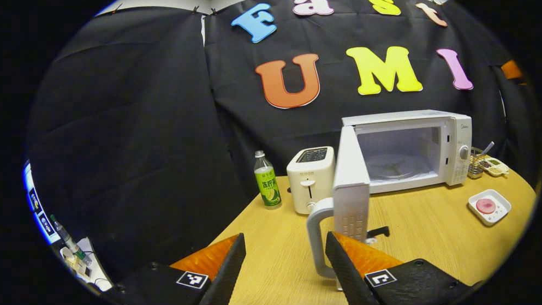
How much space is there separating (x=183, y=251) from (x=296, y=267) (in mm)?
655

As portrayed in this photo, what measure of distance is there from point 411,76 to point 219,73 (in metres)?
0.934

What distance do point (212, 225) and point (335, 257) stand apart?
79.5 centimetres

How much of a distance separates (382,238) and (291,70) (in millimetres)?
793

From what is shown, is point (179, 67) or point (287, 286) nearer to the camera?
point (287, 286)

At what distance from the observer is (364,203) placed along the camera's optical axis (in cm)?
10.8

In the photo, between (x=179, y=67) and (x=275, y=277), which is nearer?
(x=275, y=277)

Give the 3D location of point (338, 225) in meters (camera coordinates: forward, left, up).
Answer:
(0.123, -0.054, -0.068)

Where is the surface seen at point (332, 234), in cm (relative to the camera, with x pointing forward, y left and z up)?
(12.2, -4.9, -7.7)

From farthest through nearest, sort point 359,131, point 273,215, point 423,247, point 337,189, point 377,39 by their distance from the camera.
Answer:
point 377,39 > point 273,215 > point 359,131 > point 423,247 > point 337,189

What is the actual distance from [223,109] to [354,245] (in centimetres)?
83.9

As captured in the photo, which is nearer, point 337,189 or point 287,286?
point 337,189

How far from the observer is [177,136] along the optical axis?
0.671 meters

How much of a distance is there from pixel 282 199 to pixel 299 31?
2.871 ft

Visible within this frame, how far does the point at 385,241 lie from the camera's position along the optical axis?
0.251 m

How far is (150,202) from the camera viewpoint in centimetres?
57.7

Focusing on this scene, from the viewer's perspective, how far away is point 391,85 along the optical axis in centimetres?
59.7

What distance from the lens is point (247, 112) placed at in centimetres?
79.7

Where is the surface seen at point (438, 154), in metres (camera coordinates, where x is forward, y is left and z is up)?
(0.323, -0.470, 0.004)

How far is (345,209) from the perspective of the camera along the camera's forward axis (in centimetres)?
11.6

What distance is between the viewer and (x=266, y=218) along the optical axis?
1.537 ft

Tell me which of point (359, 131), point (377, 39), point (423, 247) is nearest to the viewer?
point (423, 247)

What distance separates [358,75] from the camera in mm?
639
